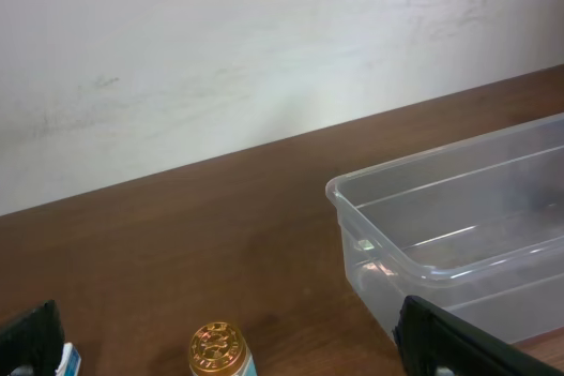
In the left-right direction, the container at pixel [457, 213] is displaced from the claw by 21.9 cm right.
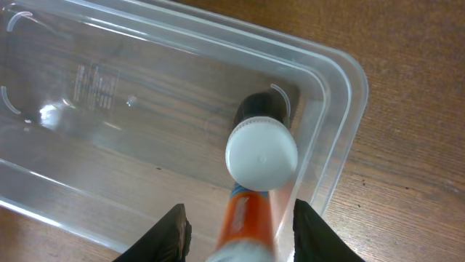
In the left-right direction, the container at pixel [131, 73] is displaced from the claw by 9.3 cm left.
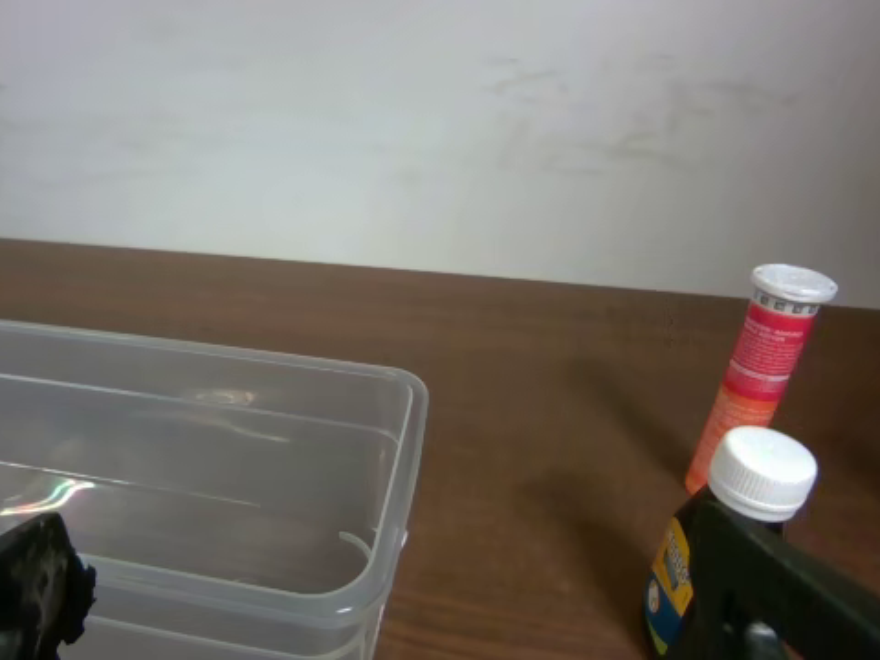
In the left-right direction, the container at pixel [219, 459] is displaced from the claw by 7.7 cm left.
